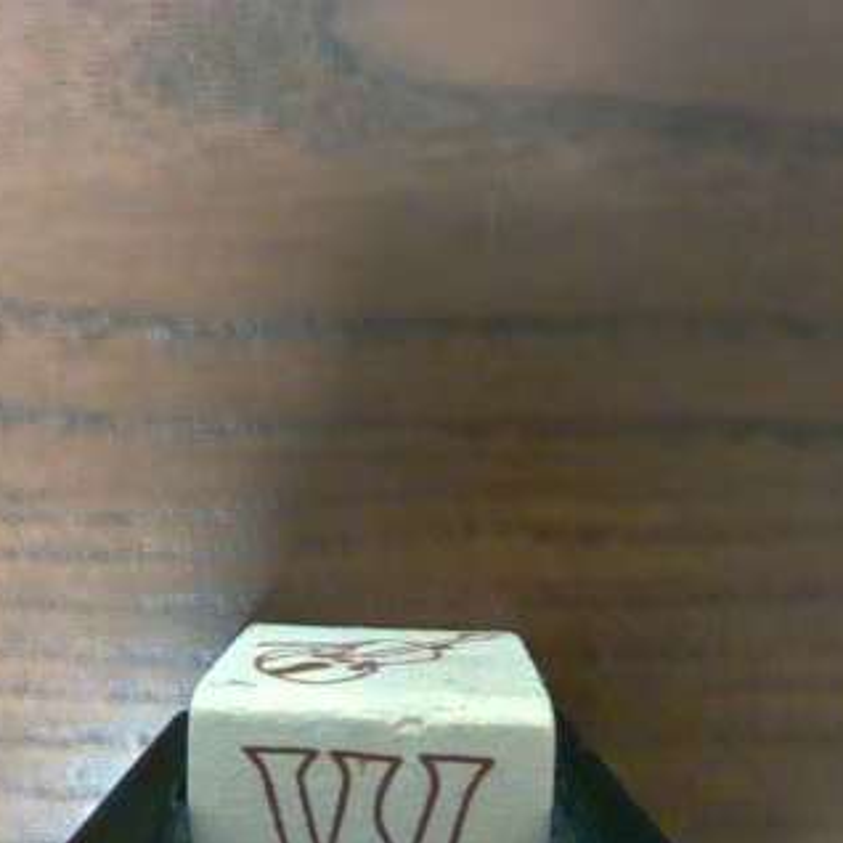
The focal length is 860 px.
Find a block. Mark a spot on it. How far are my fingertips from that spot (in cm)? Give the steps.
Where the fingertips would meet: at (353, 789), depth ≈ 9.5 cm
Block: at (372, 732), depth ≈ 7.8 cm
Forward = object depth − fingertip depth = 7.8 − 9.5 = -1.7 cm
Right of the fingertips ≈ 0.2 cm
Down from the fingertips ≈ -1.1 cm
Total distance = √(forward² + right² + down²) = √((-1.7)² + 0.2² + (-1.1)²) = 2.0 cm
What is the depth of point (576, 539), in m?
0.099
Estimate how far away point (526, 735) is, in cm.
7.8
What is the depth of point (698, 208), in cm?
9.6
